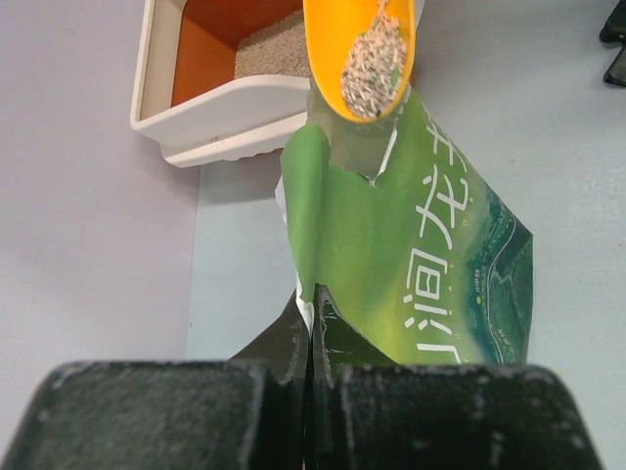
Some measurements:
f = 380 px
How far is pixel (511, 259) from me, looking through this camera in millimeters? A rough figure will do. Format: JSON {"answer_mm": 305}
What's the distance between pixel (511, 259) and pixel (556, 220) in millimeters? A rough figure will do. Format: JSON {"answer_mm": 77}
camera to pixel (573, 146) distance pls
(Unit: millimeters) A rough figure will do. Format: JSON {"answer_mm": 341}
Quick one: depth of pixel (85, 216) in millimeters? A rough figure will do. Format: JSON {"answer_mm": 510}
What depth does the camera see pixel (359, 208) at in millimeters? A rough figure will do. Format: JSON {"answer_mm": 172}
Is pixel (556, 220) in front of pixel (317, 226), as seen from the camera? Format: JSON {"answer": false}
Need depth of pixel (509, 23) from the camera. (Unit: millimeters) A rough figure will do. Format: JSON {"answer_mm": 391}
